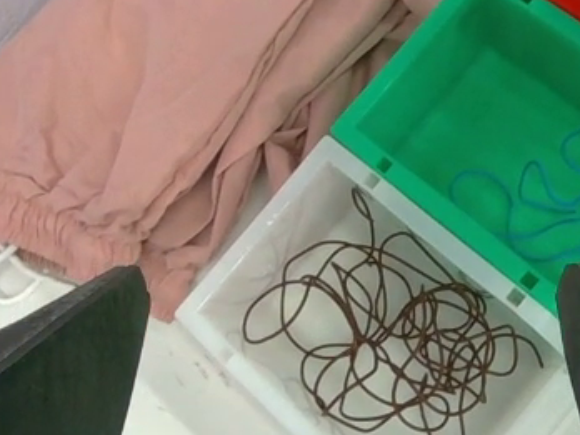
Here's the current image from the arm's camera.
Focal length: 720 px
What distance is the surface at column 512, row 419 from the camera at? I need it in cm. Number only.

35.1

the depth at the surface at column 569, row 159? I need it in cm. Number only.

39.9

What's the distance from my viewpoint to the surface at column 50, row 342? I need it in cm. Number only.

10.6

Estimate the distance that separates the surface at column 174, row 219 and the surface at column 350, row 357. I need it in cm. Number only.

13.1

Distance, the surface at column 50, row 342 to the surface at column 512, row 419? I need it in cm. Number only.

29.5

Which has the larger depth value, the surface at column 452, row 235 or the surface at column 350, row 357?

surface at column 350, row 357

